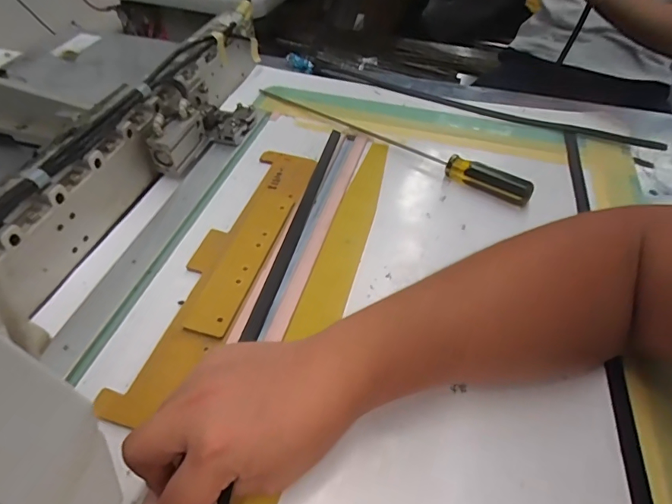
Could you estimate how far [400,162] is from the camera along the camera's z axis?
525 mm

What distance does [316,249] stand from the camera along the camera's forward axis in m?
0.419

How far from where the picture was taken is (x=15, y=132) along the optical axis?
0.518 metres

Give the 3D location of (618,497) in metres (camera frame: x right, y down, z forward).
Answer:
(0.178, 0.155, 0.276)

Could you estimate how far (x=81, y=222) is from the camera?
392mm

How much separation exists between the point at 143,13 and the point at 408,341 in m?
1.620

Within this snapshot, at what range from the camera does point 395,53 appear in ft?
4.296

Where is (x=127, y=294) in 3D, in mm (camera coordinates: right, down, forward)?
(-177, 36, 371)

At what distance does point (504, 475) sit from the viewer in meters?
0.287

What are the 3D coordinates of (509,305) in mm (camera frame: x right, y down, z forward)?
(113, 35, 284)

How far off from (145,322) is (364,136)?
1.099ft

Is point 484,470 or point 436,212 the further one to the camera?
point 436,212

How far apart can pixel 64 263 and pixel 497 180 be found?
425 mm

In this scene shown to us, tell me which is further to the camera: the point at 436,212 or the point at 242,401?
the point at 436,212

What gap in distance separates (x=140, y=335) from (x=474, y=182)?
361 mm

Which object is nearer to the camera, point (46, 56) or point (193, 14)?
point (46, 56)

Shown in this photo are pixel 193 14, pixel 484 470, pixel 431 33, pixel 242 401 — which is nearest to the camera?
pixel 242 401

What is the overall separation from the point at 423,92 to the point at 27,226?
1.643ft

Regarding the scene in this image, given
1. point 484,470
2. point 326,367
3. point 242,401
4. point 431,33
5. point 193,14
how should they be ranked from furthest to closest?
point 431,33
point 193,14
point 484,470
point 326,367
point 242,401

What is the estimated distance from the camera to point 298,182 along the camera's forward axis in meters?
0.480

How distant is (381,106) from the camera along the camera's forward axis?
0.595m

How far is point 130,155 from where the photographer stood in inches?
17.08

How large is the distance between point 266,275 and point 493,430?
0.219 metres
